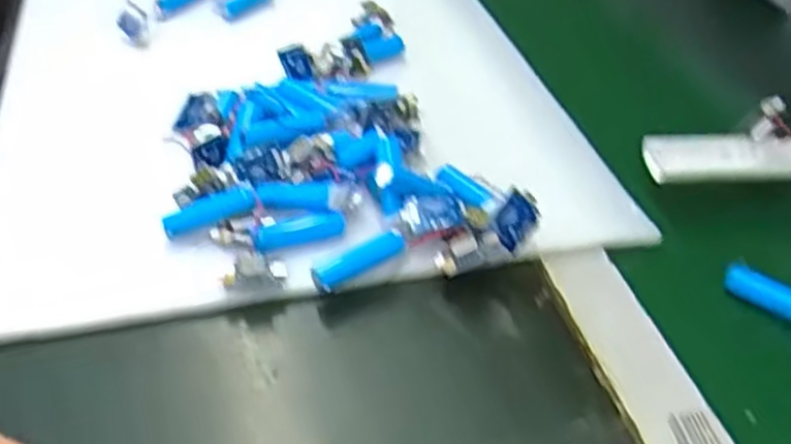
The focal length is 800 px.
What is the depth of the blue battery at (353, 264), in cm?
40.1
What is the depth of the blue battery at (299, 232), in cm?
42.1
